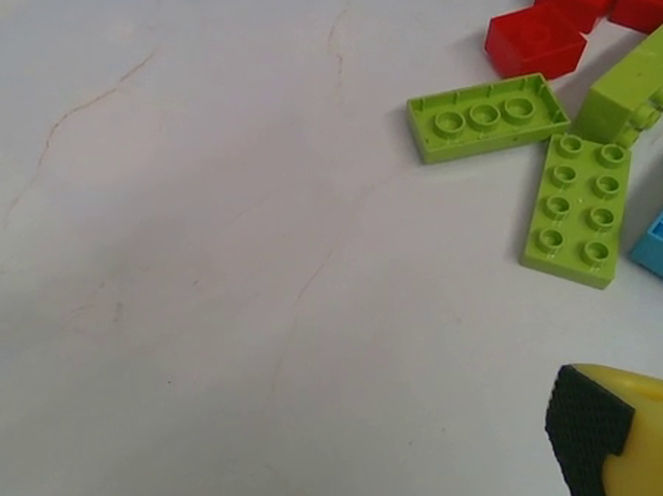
In the approach direction, what's the distance between the fingertips and the small green brick at (517, 111)? 7.2 inches
Where does the small green brick at (517, 111) sit, left or right, with respect to the gripper? Right
